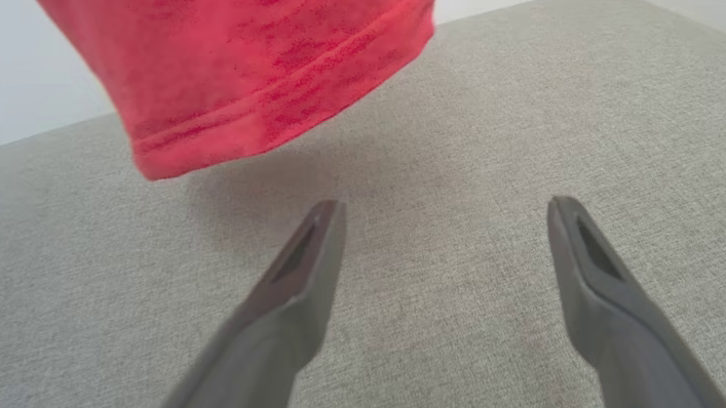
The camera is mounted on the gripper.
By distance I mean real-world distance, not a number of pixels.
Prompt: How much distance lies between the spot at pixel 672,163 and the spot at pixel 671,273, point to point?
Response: Straight line: 7.3 centimetres.

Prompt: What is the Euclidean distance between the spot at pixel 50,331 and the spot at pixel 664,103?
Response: It comes to 33.6 centimetres.

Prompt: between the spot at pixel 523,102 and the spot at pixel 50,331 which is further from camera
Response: The spot at pixel 523,102 is further.

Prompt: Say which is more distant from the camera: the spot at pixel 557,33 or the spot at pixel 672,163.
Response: Probably the spot at pixel 557,33.

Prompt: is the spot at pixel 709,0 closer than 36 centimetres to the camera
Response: No.

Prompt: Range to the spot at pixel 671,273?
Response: 18.6 centimetres or so.

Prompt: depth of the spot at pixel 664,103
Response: 27.1 centimetres, roughly.

